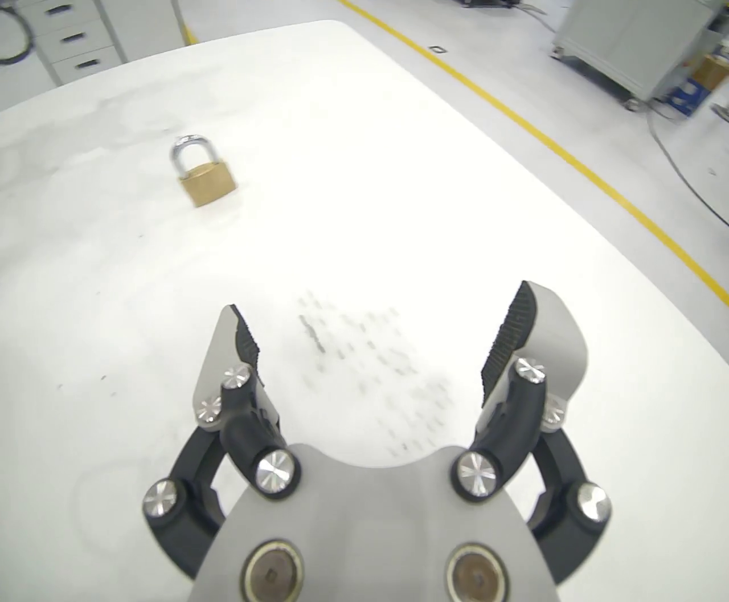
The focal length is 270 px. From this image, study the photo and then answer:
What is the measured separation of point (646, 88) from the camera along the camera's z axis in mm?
1881

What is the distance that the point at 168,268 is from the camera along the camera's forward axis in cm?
22.8

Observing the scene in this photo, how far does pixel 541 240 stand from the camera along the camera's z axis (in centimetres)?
27.9

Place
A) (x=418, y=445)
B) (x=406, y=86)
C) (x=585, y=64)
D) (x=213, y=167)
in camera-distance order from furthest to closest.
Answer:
(x=585, y=64)
(x=406, y=86)
(x=213, y=167)
(x=418, y=445)

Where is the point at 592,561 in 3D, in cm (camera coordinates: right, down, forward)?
(14.6, 18.3, 15.6)

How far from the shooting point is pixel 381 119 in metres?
0.35

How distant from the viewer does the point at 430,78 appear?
182.0 centimetres

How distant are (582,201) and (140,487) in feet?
6.02

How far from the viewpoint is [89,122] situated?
30.9cm

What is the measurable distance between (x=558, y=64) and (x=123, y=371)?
3.40 meters

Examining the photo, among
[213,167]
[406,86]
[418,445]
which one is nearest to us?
[418,445]

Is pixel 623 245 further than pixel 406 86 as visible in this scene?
Yes

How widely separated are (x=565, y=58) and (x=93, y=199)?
355.9cm

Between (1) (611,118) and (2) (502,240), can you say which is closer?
(2) (502,240)

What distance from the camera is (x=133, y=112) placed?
0.32 metres

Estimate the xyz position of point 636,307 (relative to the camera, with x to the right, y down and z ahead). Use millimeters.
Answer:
(258, 22, 251)

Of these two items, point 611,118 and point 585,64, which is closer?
point 611,118

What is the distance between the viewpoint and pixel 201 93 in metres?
0.35

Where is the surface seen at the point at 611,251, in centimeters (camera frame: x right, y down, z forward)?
(26.0, -3.7, 28.3)

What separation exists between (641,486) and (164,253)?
1.402ft

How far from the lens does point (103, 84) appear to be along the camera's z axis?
1.139 feet

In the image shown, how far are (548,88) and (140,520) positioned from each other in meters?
2.86

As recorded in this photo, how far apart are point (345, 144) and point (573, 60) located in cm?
335.1
